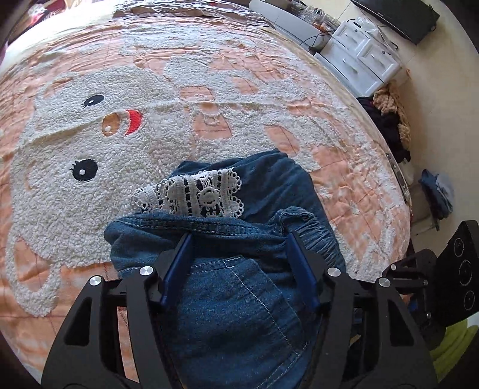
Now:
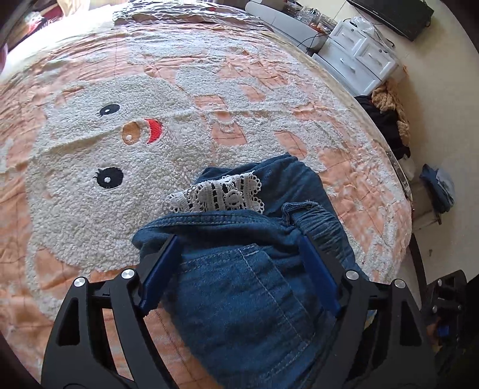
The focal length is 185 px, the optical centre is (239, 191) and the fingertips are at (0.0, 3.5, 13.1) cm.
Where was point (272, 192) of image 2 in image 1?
[254, 192]
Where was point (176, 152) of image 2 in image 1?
[152, 144]
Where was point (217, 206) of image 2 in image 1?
[189, 204]
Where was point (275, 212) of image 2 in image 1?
[256, 214]
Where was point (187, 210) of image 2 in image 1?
[156, 206]
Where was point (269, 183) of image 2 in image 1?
[251, 182]
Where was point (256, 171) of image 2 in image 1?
[237, 168]
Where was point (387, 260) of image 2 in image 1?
[383, 269]
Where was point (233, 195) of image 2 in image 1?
[208, 193]
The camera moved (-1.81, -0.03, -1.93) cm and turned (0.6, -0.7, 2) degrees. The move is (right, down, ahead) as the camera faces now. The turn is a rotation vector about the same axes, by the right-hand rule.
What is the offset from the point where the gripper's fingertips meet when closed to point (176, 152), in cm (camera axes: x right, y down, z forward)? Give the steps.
Match in image 1: (152, 144)
Lens distortion: too large to triangulate
Depth by eye: about 18.6 cm
Right of the camera: about -6.7 cm
Down from the camera: about -4.2 cm
Offset = (right, down, depth) - fingertips = (-6.7, -4.2, 18.6) - (0.0, 3.5, 13.1) = (-6.7, -7.7, 5.5) cm
Between the fingers? no
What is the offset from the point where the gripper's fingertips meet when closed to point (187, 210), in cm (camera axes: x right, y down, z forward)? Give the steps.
Match in image 1: (156, 206)
Lens distortion: too large to triangulate
Depth by eye: about 13.6 cm
Right of the camera = (x - centre x) * depth / focal length = (187 - 239) * 13.6 / 185 = -3.8 cm
Down from the camera = (y - centre y) * depth / focal length = (210 - 191) * 13.6 / 185 = 1.4 cm
Offset = (right, down, depth) - fingertips = (-3.8, 1.4, 13.6) - (0.0, 3.5, 13.1) = (-3.8, -2.1, 0.5) cm
Between the fingers? maybe
